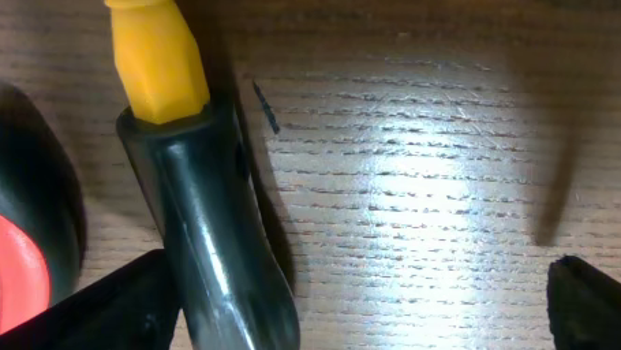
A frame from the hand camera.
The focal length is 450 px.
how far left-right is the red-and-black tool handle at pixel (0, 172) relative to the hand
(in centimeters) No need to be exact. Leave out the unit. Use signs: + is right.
-6
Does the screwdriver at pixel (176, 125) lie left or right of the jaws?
left
